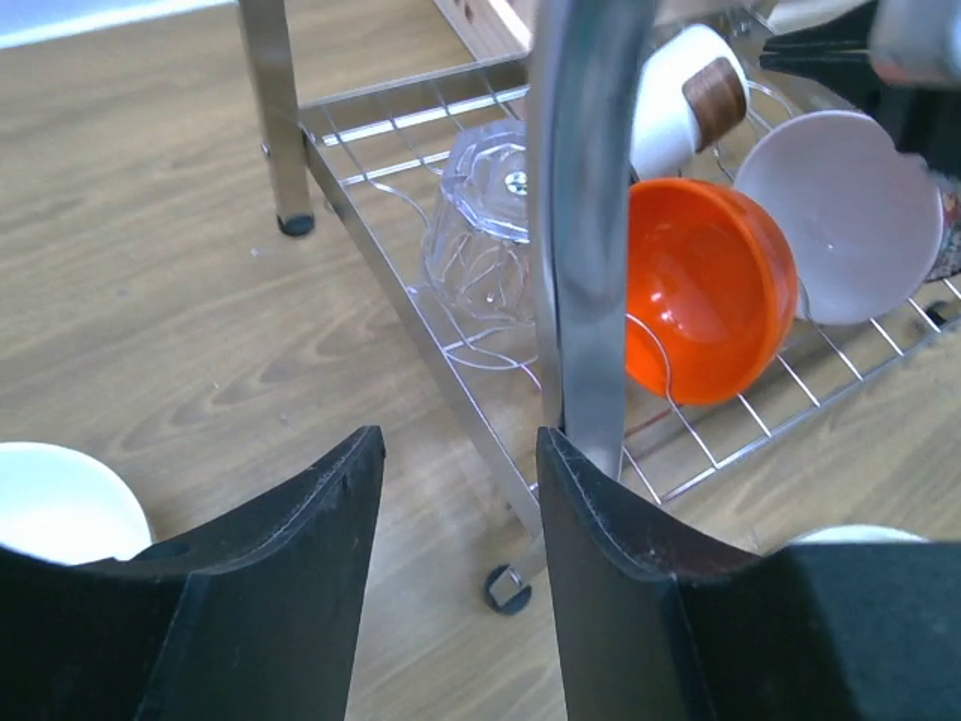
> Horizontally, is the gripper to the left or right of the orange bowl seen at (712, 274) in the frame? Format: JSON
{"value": "left"}
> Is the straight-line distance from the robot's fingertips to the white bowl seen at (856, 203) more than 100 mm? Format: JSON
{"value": true}
